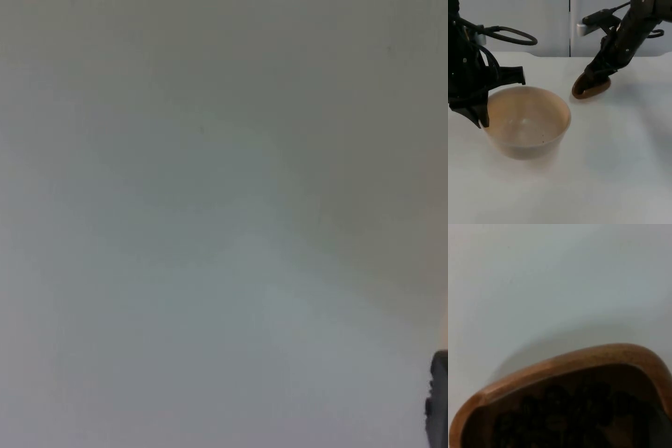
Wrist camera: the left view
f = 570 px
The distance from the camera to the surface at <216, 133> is 20 centimeters.
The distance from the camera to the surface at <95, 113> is 20 centimeters.
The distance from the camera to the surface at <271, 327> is 22 centimeters.
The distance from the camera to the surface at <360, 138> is 21 centimeters.
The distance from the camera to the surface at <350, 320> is 22 centimeters.
